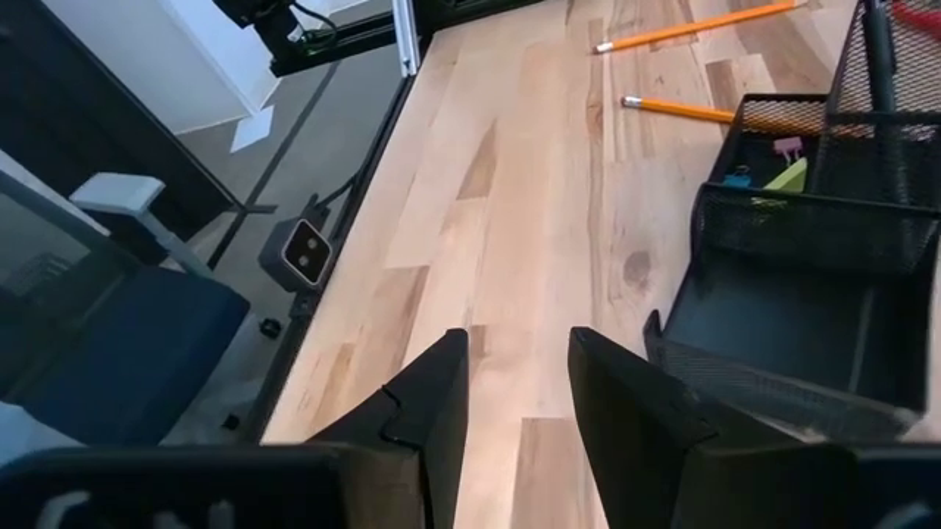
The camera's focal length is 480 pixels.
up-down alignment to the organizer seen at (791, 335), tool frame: down by 3 inches
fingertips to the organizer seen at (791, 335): 8 inches
